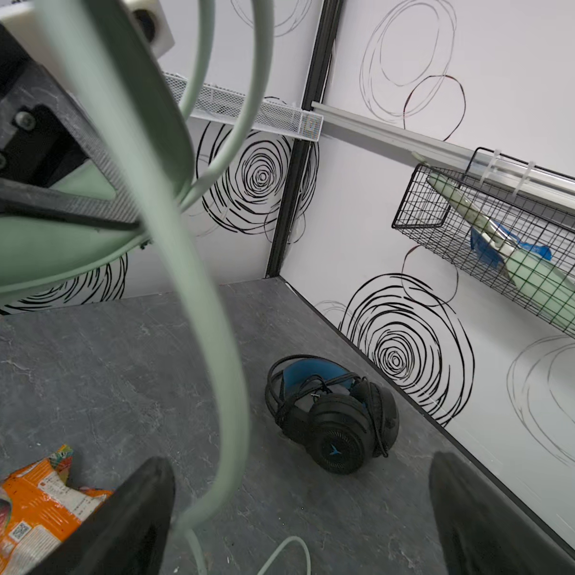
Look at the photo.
Operator: From the gripper, is the black headphones seen at <336, 423> toward the left or right edge of the image?
Robot: right
Operator: Is the orange snack bag seen at <10, 518> placed to the left of the hand?
Robot: yes
Operator: To be at the orange snack bag seen at <10, 518>, must the black headphones seen at <336, 423> go farther from the camera or closer to it?
Robot: closer
Operator: Down or up in the picture: which way must the orange snack bag seen at <10, 518> go to end up at the black headphones seen at <336, 423>?
Robot: up
